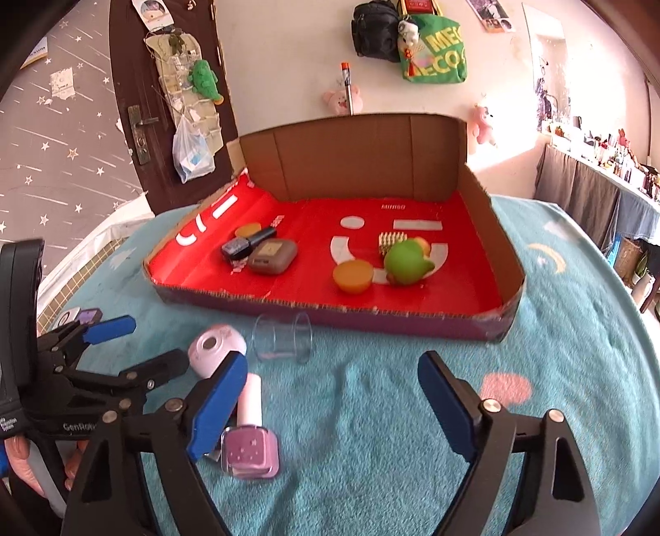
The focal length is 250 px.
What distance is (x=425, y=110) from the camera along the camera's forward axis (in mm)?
1010

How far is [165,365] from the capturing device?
129 millimetres

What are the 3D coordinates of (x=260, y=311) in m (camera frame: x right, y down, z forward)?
(-0.060, 0.021, 0.211)

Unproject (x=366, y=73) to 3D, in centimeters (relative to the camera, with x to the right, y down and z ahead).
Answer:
(18.1, -108.0, 93.4)

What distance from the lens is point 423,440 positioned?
0.131 m

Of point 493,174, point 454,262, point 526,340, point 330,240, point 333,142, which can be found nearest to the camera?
point 526,340

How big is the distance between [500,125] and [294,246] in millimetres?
1425

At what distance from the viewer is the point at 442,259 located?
0.829 ft

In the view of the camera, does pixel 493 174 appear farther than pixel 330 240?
Yes

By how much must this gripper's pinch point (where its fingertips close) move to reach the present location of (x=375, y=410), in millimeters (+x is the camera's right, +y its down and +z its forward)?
(29, 47, 25)

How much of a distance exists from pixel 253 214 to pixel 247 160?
10.9cm

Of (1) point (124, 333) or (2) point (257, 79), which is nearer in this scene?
(1) point (124, 333)

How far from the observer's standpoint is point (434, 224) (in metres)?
0.311

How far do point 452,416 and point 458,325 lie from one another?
96mm

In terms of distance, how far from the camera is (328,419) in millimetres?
154

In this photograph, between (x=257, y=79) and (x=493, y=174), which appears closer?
(x=257, y=79)

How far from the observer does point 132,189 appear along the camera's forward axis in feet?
2.044

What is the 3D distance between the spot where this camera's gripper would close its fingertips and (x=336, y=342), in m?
0.072

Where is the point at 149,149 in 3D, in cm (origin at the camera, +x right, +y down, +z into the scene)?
(-72.5, -55.0, 70.2)

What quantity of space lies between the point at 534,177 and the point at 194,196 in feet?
6.189

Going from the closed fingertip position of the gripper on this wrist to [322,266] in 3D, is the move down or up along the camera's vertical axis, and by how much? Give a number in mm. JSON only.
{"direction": "up", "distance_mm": 59}

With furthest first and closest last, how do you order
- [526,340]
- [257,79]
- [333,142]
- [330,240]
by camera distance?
[257,79], [333,142], [330,240], [526,340]

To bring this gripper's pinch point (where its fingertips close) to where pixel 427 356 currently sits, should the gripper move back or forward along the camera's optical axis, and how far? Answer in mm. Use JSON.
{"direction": "back", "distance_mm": 26}

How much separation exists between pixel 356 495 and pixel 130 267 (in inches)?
19.24

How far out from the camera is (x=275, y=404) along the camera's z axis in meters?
0.165

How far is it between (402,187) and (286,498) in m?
0.396

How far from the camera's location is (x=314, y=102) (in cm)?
109.7
